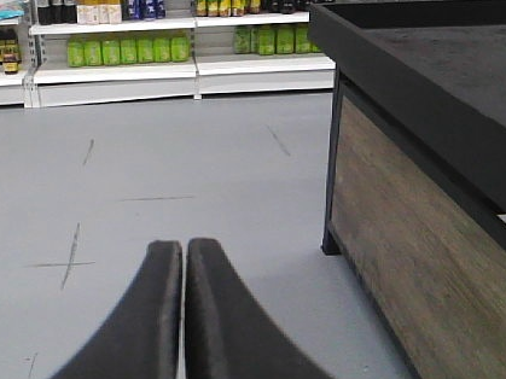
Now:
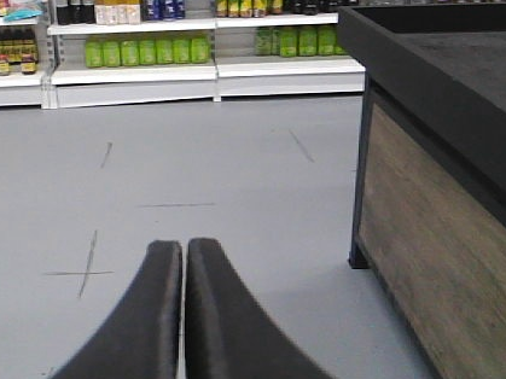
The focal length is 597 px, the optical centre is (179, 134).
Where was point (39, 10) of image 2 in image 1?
[20, 10]
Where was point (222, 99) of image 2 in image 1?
[202, 97]
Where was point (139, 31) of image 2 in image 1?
[120, 31]
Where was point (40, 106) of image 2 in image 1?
[22, 105]
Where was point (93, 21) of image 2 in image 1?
[75, 21]
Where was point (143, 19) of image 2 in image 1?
[123, 19]
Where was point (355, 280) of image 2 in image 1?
[328, 265]
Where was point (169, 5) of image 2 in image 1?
[150, 5]
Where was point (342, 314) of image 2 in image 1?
[315, 297]
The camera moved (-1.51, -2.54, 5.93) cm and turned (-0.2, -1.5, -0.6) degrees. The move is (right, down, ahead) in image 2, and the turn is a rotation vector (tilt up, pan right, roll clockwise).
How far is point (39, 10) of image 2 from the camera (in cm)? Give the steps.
Match in image 1: (20, 10)
Lens distortion: small
Without the rotation = (20, 10) rotated by (0.2, 1.5, 0.6) degrees = (38, 7)
Parallax in y = 7 - 10 = -3 px, too small to triangulate
Estimated depth ≈ 305.8 cm
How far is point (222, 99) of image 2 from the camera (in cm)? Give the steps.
Match in image 1: (202, 97)
Lens distortion: small
Without the rotation = (202, 97) rotated by (0.2, 1.5, 0.6) degrees = (218, 95)
Parallax in x = 218 - 222 = -4 px, too small to triangulate
Estimated depth ≈ 313.5 cm
